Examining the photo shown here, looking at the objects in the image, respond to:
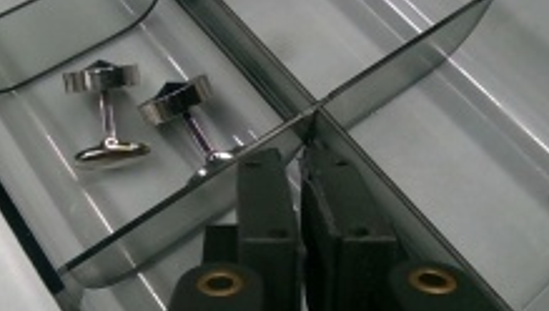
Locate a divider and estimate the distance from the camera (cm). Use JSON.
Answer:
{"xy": [216, 186], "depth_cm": 9.4}

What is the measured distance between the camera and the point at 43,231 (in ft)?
0.403

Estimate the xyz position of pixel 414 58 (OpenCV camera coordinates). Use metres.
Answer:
(0.034, -0.023, 0.134)

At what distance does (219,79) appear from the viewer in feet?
0.462

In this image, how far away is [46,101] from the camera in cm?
13.6

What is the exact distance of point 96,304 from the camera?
0.383ft

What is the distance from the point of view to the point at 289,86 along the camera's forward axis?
0.123 metres

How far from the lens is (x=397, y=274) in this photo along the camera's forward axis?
7.0cm

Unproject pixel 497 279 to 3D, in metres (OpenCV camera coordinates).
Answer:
(0.051, 0.029, 0.129)

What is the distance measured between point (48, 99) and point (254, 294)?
0.095 metres

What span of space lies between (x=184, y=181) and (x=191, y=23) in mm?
44

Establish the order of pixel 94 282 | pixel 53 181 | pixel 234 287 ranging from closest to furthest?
pixel 234 287 → pixel 94 282 → pixel 53 181

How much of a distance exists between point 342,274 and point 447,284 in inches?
0.54

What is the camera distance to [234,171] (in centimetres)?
9.4

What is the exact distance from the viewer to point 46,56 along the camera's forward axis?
135mm

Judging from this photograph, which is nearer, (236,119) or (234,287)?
(234,287)

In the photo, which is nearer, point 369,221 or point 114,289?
point 369,221
